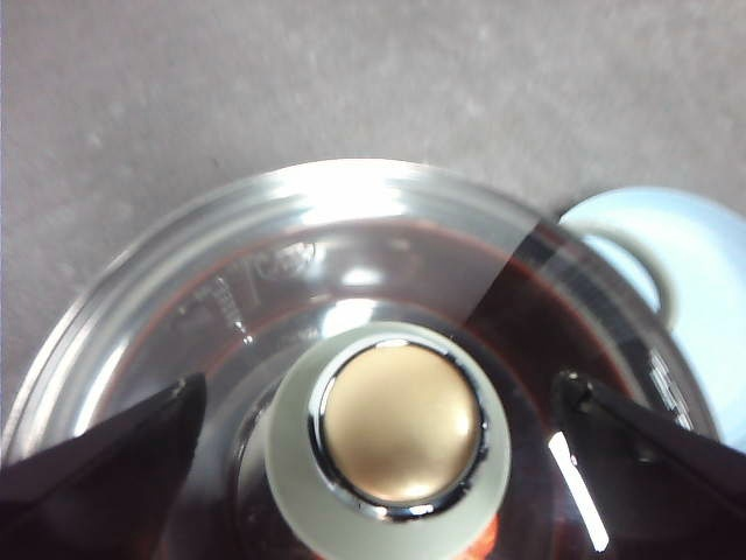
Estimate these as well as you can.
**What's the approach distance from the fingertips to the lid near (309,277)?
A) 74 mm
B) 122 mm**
B) 122 mm

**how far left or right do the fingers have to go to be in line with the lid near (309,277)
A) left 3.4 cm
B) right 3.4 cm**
A) left 3.4 cm

